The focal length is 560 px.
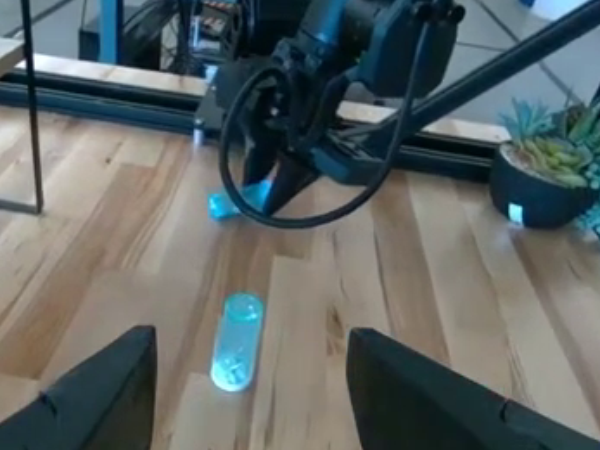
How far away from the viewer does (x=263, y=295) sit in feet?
1.39

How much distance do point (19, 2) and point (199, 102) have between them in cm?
28.9

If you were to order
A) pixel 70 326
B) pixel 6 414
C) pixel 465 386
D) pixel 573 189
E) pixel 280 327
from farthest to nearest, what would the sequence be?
1. pixel 573 189
2. pixel 280 327
3. pixel 70 326
4. pixel 6 414
5. pixel 465 386

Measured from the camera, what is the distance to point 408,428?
8.3 cm

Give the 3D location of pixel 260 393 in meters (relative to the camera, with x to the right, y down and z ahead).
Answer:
(-0.025, 0.105, 0.343)

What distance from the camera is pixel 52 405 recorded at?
66 millimetres

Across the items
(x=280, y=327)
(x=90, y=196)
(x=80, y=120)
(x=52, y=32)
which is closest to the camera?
(x=280, y=327)

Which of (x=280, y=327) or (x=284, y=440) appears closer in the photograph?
(x=284, y=440)

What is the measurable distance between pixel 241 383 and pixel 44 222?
0.23m

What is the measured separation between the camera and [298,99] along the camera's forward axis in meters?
0.41

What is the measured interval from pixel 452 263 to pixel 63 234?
332mm

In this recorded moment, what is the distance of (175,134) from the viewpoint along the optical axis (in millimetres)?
629

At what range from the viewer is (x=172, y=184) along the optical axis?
0.54 m

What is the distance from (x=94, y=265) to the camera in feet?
1.35

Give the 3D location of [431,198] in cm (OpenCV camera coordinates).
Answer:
(13.1, -2.7, 60.4)

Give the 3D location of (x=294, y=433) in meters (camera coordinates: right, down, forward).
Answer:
(-0.003, 0.122, 0.324)

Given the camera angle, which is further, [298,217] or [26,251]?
[298,217]

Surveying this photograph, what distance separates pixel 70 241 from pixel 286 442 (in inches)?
9.44

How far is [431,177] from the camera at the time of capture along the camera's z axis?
64.4 cm

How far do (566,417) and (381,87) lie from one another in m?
0.24

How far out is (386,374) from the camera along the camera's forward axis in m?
0.09

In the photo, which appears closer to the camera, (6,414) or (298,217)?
(6,414)

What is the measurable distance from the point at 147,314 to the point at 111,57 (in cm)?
141.9
